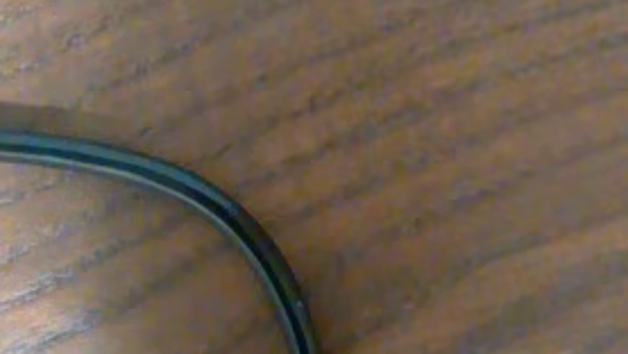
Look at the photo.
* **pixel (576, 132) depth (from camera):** 9 cm.
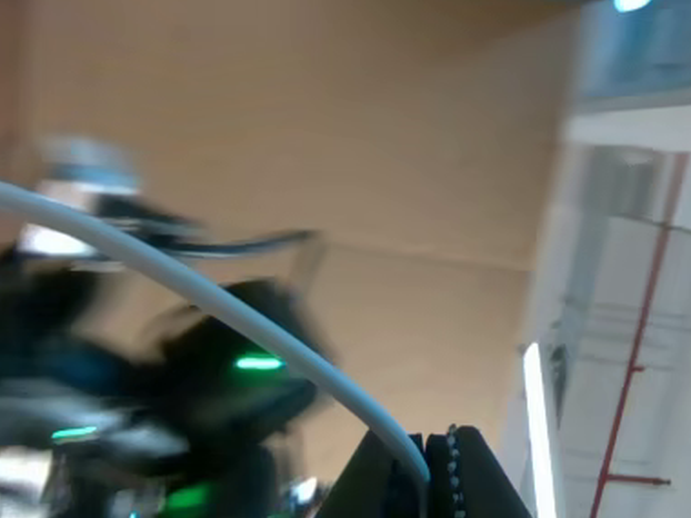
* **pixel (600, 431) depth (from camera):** 309 cm.
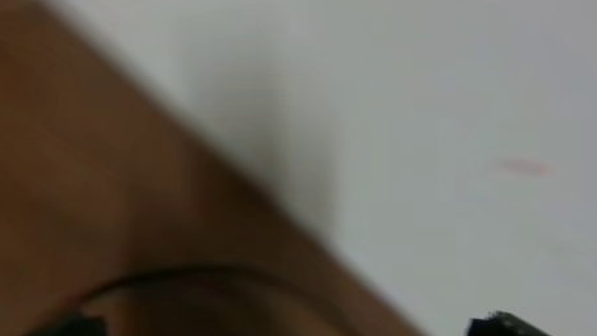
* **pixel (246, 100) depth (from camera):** 32 cm.
